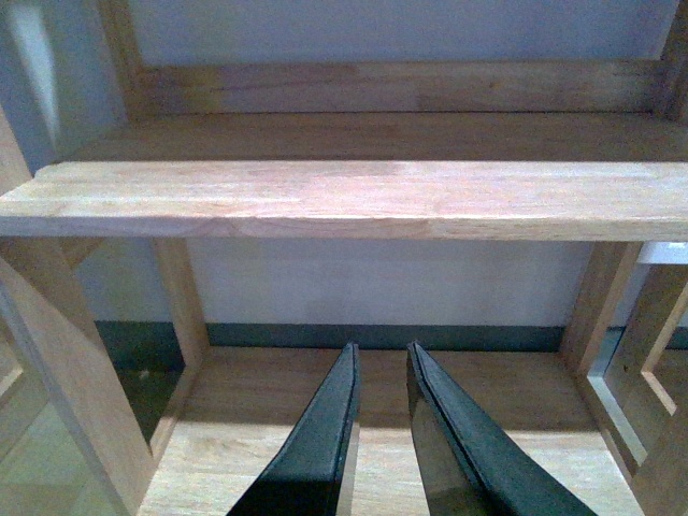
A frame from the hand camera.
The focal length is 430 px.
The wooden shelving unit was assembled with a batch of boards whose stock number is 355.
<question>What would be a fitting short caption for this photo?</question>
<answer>Gripper facing empty wooden shelves</answer>
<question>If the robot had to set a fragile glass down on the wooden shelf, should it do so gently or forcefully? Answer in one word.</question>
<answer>Gently</answer>
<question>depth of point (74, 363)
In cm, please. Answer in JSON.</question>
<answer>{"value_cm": 40.9}</answer>
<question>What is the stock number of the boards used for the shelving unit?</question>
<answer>The stock number of the boards is 355.</answer>
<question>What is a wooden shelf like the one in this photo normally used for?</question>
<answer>It is normally used for storing or displaying things.</answer>
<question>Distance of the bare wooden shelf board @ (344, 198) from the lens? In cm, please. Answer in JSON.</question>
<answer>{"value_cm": 30.7}</answer>
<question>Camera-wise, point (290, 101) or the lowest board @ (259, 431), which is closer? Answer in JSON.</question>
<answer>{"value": "point (290, 101)"}</answer>
